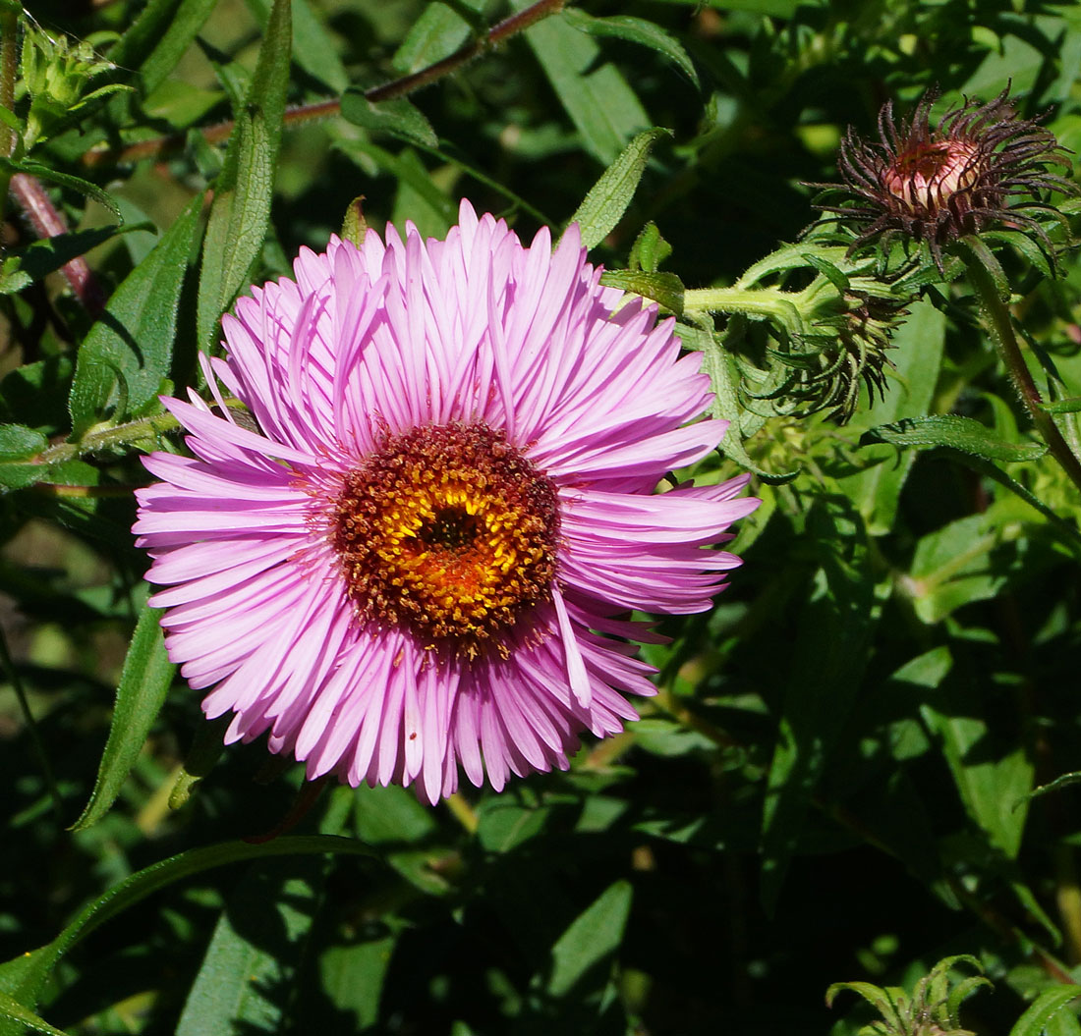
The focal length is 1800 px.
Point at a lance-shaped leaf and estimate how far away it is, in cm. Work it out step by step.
Pixel: (136, 330)
Opposite edges: (79, 438), (200, 195)
Apparent span = sqrt((200 - 79)**2 + (438 - 195)**2) = 271 px
Physical span ~ 1.9 cm
Distance from the camera = focal length * physical span / apparent span = 1800 * 1.9 / 271 = 12.6 cm
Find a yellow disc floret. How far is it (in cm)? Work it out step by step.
Pixel: (447, 536)
Opposite edges: (369, 456), (523, 612)
Apparent span = sqrt((523 - 369)**2 + (612 - 456)**2) = 219 px
Physical span ~ 1.5 cm
Distance from the camera = focal length * physical span / apparent span = 1800 * 1.5 / 219 = 12.3 cm
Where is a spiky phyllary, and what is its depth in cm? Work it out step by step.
Pixel: (948, 176)
Opposite edges: (810, 185), (1069, 161)
Apparent span = sqrt((1069 - 810)**2 + (185 - 161)**2) = 260 px
Physical span ~ 1.6 cm
Distance from the camera = focal length * physical span / apparent span = 1800 * 1.6 / 260 = 11.1 cm
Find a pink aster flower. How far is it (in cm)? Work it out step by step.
Pixel: (433, 509)
Opposite edges: (208, 712), (654, 314)
Apparent span = sqrt((654 - 208)**2 + (712 - 314)**2) = 598 px
Physical span ~ 4.0 cm
Distance from the camera = focal length * physical span / apparent span = 1800 * 4.0 / 598 = 12.0 cm
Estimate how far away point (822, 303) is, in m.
0.114
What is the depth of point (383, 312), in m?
0.115
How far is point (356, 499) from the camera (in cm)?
12.5
